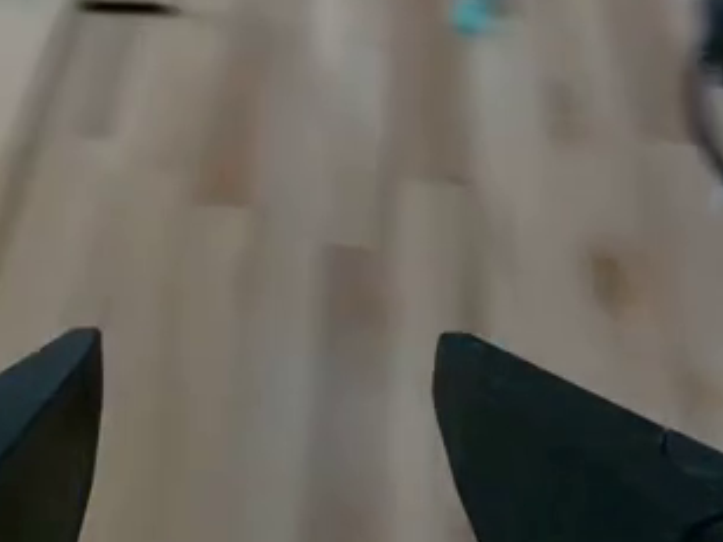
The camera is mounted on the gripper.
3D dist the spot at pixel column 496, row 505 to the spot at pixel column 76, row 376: 2.0 inches
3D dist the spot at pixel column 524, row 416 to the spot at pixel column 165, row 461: 11.8 inches
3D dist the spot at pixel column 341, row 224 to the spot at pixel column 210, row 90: 5.1 inches
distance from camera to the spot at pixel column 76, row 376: 3.3 inches
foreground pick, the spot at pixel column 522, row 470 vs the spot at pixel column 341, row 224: the spot at pixel column 522, row 470
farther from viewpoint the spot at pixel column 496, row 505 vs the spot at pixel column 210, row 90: the spot at pixel column 210, row 90
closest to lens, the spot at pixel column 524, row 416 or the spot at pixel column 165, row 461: the spot at pixel column 524, row 416
